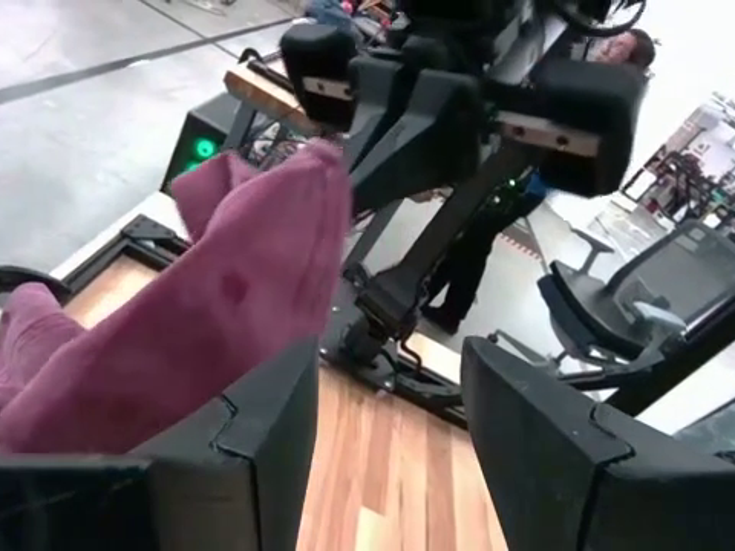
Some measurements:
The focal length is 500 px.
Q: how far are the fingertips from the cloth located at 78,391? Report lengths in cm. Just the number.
9.3
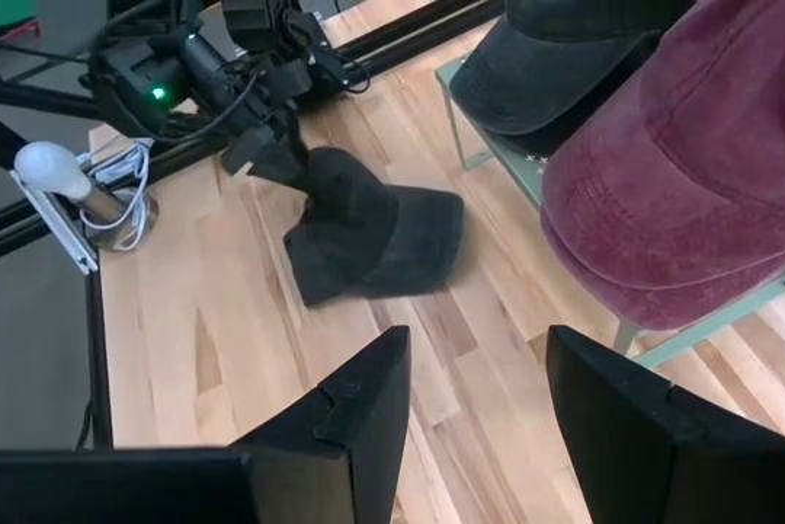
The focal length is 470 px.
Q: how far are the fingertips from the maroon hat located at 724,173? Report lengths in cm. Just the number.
19.2
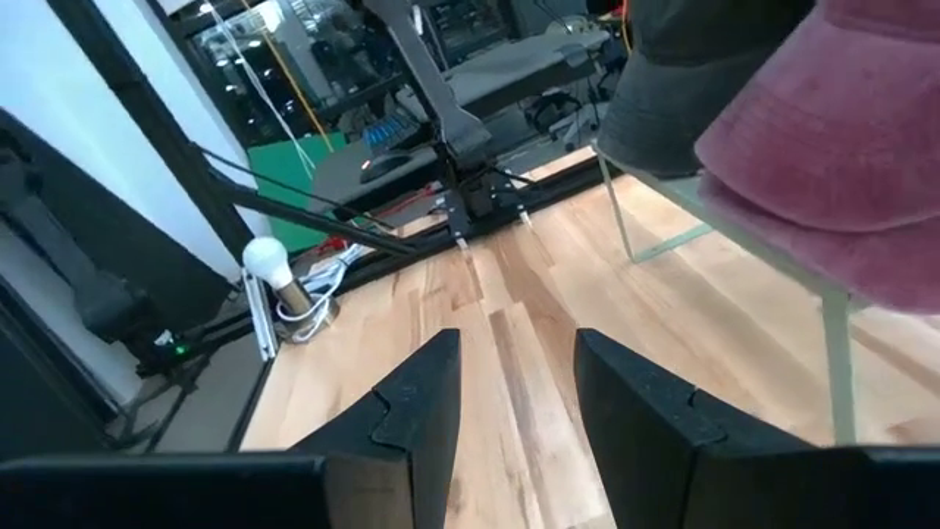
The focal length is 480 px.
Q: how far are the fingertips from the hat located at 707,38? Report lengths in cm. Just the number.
31.1
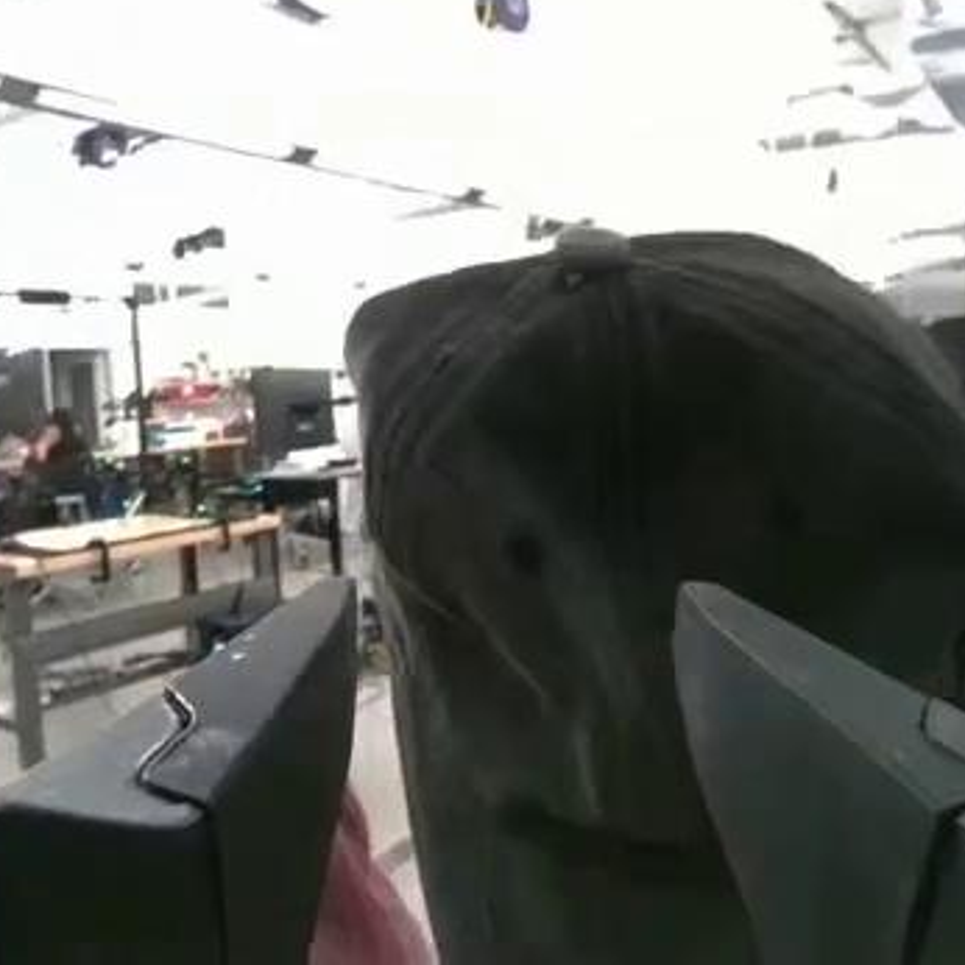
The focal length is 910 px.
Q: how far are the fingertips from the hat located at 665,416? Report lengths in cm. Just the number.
7.0
